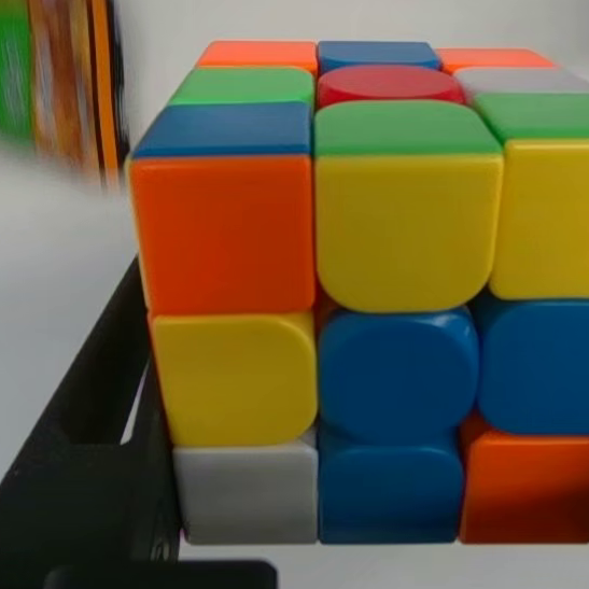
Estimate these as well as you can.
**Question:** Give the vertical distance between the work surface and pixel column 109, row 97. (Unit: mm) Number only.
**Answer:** 21

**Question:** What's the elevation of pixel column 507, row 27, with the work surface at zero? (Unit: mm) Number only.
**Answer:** 0

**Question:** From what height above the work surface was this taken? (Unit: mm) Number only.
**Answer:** 230

